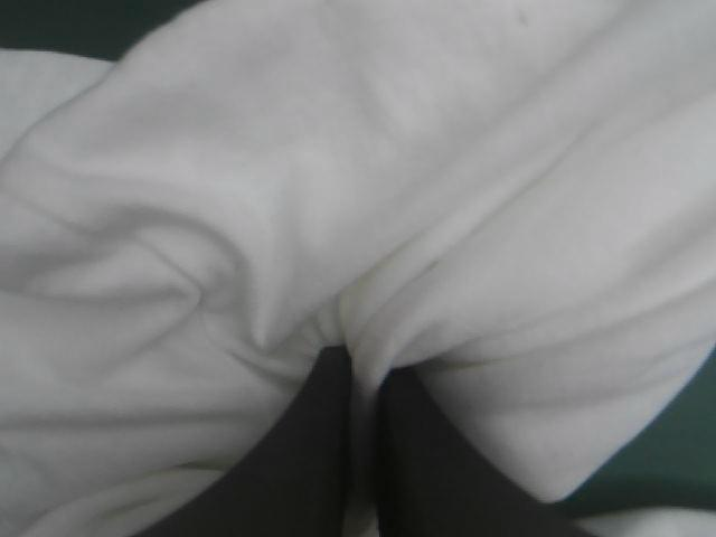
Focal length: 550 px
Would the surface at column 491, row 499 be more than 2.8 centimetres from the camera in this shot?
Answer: Yes.
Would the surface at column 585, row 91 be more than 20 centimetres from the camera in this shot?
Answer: No.
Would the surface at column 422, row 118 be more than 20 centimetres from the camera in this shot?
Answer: No.
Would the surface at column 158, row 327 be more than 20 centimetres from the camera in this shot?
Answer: No.
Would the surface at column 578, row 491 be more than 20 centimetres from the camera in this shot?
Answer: No.
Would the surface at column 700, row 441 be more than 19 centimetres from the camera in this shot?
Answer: No.
